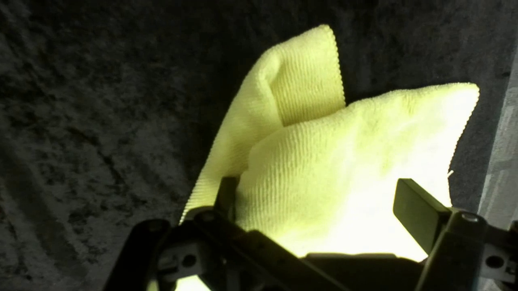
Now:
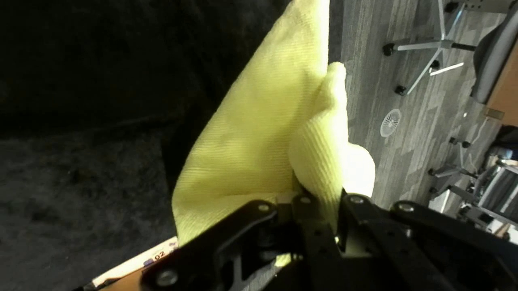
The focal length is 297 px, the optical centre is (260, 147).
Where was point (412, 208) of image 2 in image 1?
on the gripper
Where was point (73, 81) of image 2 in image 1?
[144, 188]
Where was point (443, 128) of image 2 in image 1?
out of view
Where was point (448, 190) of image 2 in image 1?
out of view
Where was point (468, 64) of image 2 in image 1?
out of view
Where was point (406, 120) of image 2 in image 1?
out of view
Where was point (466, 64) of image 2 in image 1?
out of view
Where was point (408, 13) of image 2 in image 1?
out of view
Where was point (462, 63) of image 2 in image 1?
out of view
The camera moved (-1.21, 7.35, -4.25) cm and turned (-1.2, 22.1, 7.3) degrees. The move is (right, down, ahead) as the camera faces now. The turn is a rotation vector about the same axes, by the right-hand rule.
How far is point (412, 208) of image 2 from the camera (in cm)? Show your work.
Same point in image 1: it moves with the camera, so can't triangulate
Depth: about 11.8 cm
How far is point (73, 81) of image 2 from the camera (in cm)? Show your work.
Same point in image 1: (144, 188)
Lens distortion: small
Without the rotation = (144, 188) rotated by (1.2, -22.1, -7.3) degrees = (-11, 219)
Shift in y = 219 - 81 = 138 px
Pixels from centre = 219 - 147 = 72 px
Depth = (focal length * move down - pixels from centre * move ahead) / shift = (297 * 7.35 - 72 * (-4.25)) / 138 = (2182.95 - (-306)) / 138 = 2488.95 / 138 = 18.0 cm
